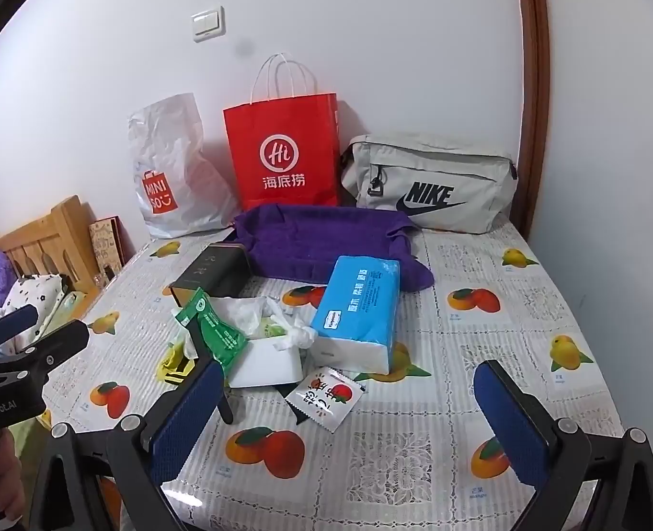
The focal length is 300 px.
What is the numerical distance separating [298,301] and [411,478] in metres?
0.293

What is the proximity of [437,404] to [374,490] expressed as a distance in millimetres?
115

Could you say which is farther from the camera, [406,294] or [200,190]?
[200,190]

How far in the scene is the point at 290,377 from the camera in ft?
0.941

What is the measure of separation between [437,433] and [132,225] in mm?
1043

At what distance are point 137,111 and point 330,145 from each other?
0.427 m

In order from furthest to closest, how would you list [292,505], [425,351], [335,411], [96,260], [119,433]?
[96,260], [425,351], [335,411], [292,505], [119,433]

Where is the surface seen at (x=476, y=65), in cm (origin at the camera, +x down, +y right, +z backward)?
(-49.3, 35.2, -52.7)

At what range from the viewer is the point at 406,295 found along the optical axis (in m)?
0.425

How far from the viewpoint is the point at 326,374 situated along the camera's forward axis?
0.318m

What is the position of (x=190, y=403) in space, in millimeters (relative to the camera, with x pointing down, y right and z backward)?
(44, -45, -80)

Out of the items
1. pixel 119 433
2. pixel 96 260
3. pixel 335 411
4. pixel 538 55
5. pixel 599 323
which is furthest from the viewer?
pixel 96 260

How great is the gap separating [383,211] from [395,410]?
410mm

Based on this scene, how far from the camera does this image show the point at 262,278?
495 millimetres

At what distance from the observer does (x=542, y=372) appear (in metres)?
0.273

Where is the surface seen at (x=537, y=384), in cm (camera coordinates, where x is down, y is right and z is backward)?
(13.9, 24.5, -26.0)

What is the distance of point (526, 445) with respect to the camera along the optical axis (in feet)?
0.190

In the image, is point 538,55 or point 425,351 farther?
point 538,55

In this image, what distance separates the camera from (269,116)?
1.796 feet

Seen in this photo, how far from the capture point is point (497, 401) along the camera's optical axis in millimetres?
80

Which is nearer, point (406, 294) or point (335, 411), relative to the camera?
point (335, 411)

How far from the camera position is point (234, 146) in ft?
1.944

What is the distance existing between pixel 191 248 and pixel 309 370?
0.427m
